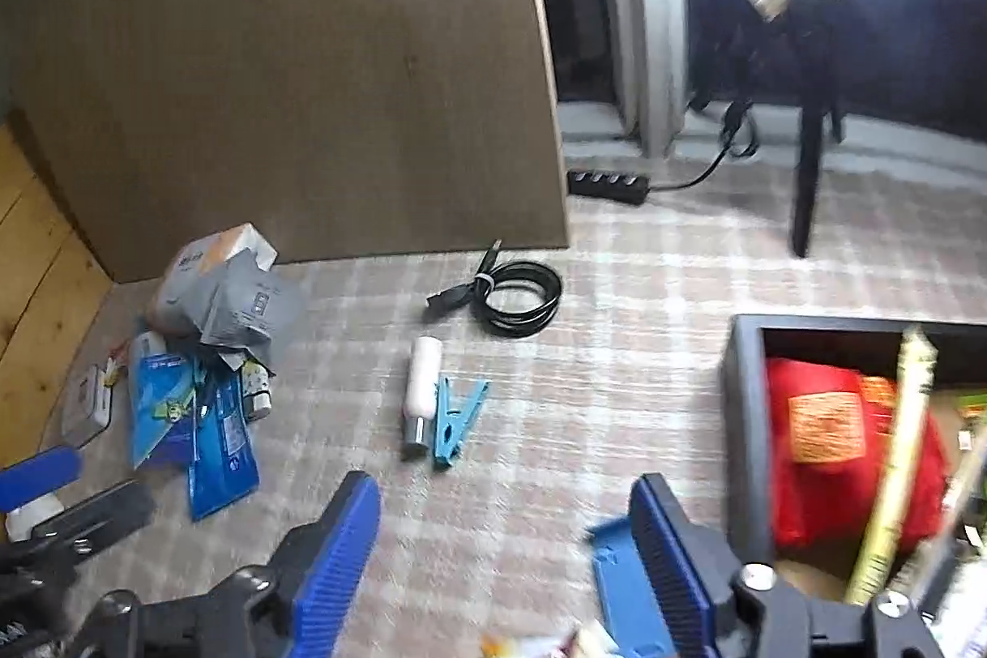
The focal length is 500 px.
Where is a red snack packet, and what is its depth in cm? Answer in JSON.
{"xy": [832, 418], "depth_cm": 21.0}
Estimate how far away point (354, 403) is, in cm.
32.9
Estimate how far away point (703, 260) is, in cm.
33.2
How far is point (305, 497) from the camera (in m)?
0.298
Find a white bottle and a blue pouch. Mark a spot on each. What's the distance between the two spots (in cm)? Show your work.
White bottle: pixel (427, 352), depth ≈ 31.5 cm
Blue pouch: pixel (220, 476), depth ≈ 31.2 cm
Offset in the image plane ≈ 18.0 cm
Depth offset = 31.5 - 31.2 = 0.3 cm
Total distance = √(offset in the image plane² + depth offset²) = √(18.0² + 0.3²) = 18.0 cm
